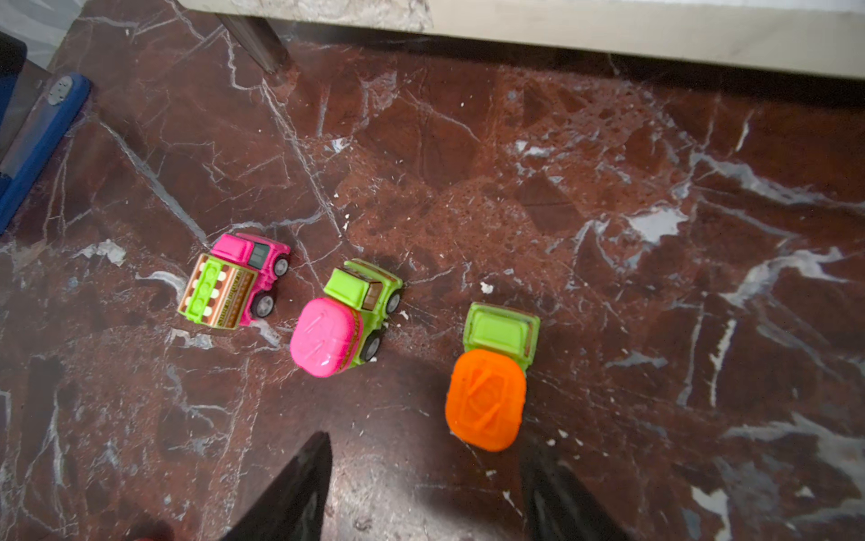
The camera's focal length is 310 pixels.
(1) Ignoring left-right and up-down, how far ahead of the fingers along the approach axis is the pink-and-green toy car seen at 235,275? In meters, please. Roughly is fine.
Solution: 0.07 m
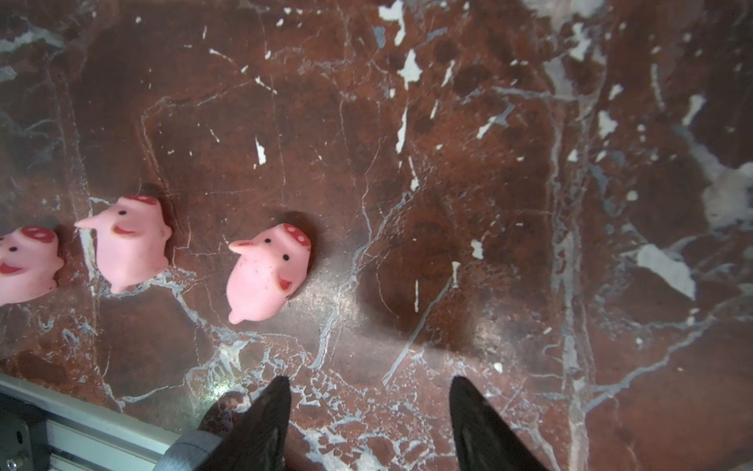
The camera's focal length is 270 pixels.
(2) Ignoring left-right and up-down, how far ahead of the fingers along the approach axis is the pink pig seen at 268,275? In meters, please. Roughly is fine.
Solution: 0.04 m
